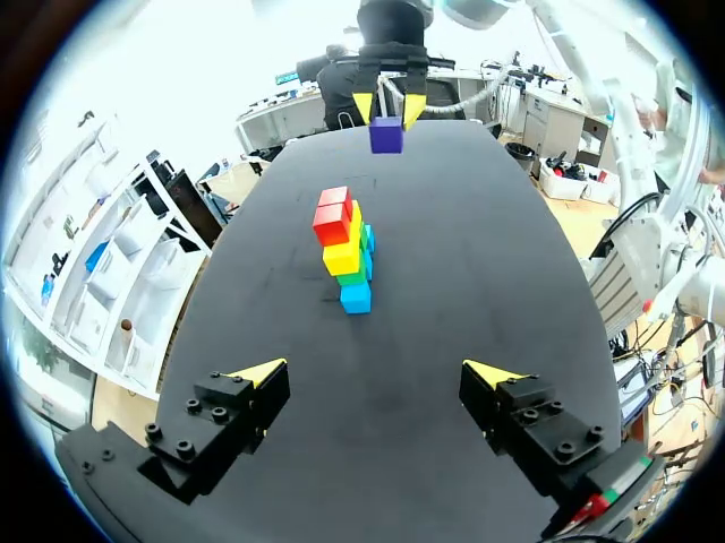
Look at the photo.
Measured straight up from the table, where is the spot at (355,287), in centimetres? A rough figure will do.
3

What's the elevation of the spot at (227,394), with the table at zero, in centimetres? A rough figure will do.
19

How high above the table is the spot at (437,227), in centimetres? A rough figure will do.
0

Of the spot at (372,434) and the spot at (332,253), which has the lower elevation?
spot at (372,434)

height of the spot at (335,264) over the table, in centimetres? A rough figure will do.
8

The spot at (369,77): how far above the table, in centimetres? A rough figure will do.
23

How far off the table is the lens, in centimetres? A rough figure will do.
26

